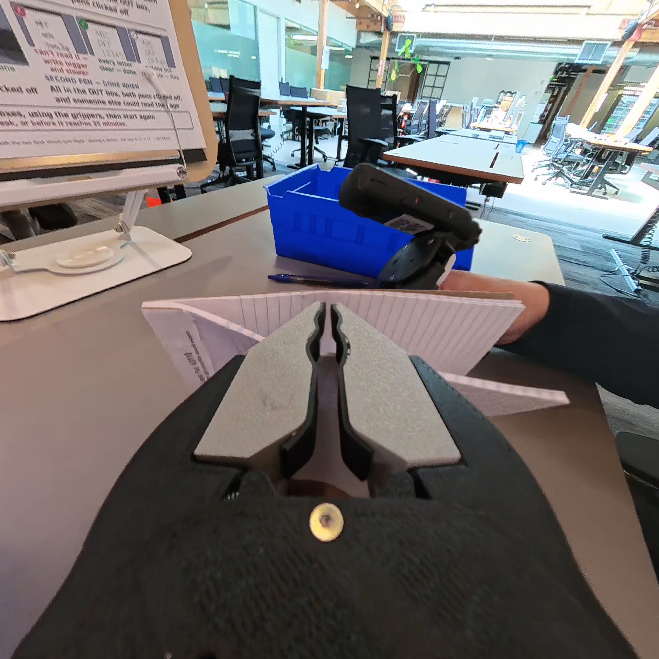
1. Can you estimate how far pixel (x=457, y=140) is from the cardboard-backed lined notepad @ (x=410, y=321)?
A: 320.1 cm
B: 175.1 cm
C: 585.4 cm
A: 320.1 cm
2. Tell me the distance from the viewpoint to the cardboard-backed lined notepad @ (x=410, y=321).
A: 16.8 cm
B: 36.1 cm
A: 16.8 cm
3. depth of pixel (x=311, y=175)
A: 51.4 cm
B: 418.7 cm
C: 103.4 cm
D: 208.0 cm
A: 51.4 cm
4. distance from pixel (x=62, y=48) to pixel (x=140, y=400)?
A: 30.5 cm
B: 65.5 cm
A: 30.5 cm
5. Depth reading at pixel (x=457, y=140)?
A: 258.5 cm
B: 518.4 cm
A: 258.5 cm
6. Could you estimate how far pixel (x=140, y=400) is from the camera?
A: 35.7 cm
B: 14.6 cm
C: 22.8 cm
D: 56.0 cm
C: 22.8 cm
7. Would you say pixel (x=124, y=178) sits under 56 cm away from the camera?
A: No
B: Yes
B: Yes
